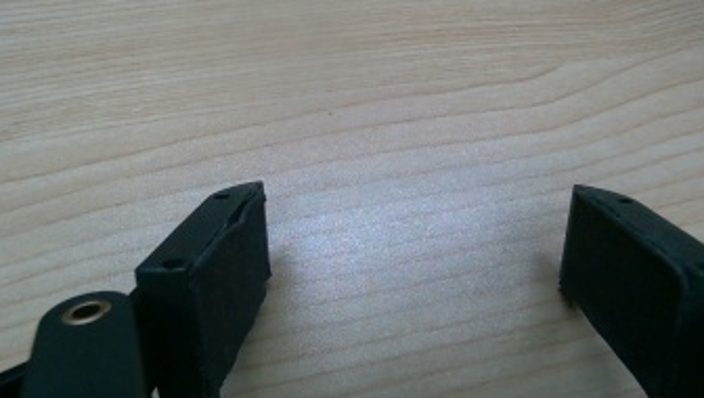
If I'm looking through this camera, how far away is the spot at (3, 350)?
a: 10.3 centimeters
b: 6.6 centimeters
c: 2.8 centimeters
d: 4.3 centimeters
a
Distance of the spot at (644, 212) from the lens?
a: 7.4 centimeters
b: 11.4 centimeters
a
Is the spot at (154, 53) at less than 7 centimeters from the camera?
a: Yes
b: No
b
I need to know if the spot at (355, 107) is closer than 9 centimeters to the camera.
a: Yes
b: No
b
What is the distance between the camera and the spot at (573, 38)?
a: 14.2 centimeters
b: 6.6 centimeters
a
